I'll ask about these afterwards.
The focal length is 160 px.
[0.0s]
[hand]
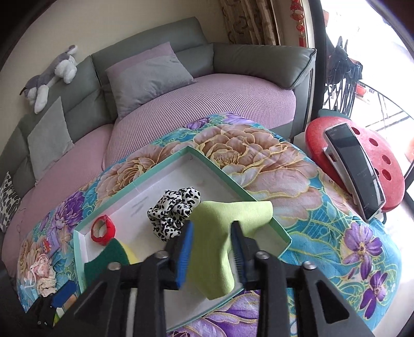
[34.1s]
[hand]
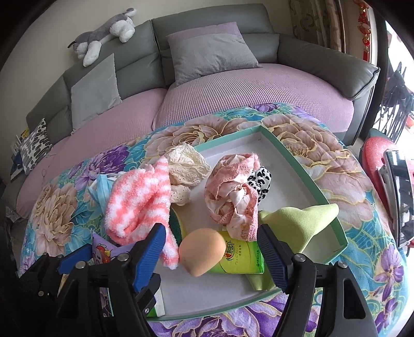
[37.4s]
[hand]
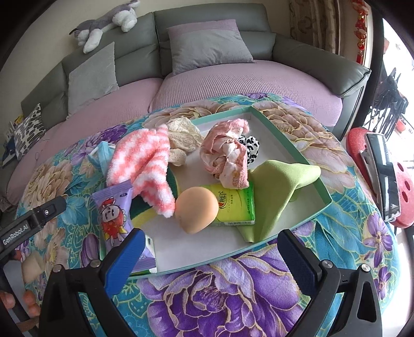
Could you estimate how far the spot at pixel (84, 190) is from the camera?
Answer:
approx. 25.6 cm
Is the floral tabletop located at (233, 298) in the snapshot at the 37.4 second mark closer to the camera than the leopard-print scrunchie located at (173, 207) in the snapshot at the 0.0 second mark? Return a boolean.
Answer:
true
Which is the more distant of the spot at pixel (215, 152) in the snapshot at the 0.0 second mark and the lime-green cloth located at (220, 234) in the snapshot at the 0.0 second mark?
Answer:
the spot at pixel (215, 152) in the snapshot at the 0.0 second mark
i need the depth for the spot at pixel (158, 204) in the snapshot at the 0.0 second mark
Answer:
approx. 19.7 cm
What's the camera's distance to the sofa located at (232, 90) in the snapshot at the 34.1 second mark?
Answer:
approx. 45.1 cm
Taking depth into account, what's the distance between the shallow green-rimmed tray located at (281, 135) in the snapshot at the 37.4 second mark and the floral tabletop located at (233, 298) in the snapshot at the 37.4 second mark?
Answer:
approx. 23.6 cm
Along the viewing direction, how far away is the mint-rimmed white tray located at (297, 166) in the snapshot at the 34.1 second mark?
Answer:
approx. 19.7 cm
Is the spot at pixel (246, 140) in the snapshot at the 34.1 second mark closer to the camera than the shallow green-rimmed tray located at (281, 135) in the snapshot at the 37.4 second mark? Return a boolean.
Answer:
false
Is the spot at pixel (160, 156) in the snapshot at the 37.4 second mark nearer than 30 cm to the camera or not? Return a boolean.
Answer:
true
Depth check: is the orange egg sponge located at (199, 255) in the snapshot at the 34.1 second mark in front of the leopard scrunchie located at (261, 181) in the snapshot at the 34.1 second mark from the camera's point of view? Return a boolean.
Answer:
true
